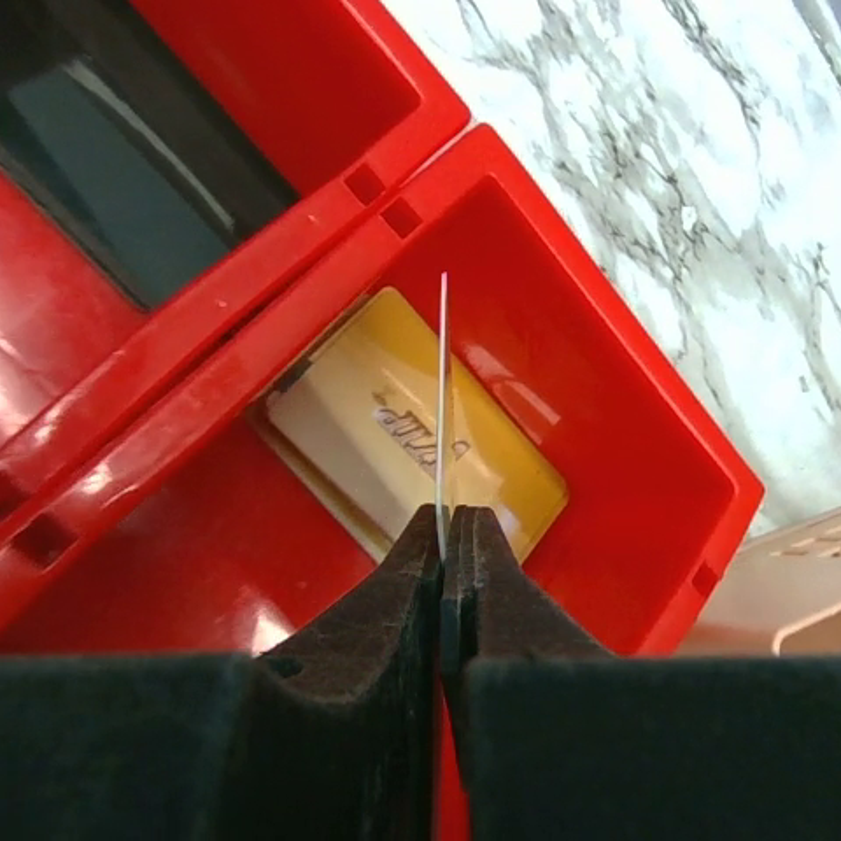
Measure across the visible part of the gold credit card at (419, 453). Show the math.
Actual span ≈ 5.6 cm
Endpoints: (344, 521), (486, 393)
Span in the image = √((486 - 344)² + (521 - 393)²) = 191 px
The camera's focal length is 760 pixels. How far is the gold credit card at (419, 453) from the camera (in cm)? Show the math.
Depth = focal length × actual span / span in the image = 760 × 5.6 / 191 = 22.3 cm
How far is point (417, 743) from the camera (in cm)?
7.8
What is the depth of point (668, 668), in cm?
3.3
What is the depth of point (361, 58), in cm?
16.6
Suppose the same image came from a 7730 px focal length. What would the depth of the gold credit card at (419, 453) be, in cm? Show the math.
Depth = focal length × actual span / span in the image = 7730 × 5.6 / 191 = 226.6 cm
